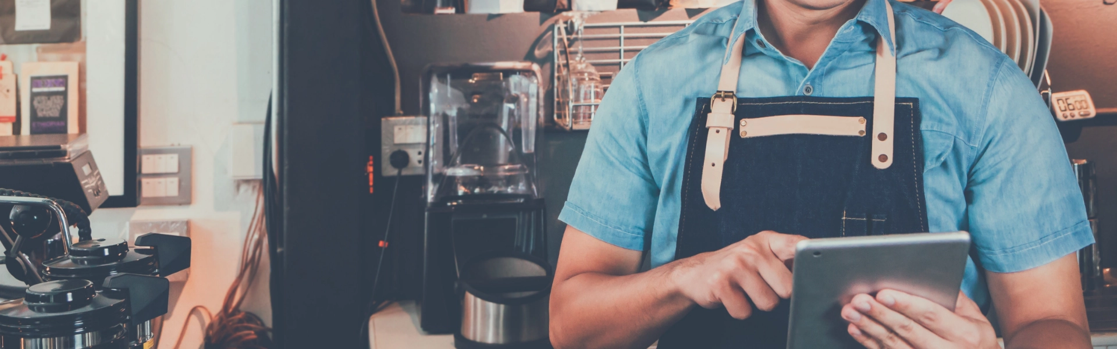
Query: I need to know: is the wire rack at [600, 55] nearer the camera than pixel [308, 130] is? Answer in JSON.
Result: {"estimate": false}
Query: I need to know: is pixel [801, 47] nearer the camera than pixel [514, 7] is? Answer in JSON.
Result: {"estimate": true}
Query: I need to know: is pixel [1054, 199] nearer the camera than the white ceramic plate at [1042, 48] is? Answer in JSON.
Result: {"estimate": true}
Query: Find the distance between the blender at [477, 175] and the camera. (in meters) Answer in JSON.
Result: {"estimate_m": 1.32}
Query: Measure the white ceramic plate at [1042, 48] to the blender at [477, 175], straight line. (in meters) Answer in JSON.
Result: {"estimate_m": 0.99}
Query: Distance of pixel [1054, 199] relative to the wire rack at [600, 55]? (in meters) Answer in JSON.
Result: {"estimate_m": 0.82}
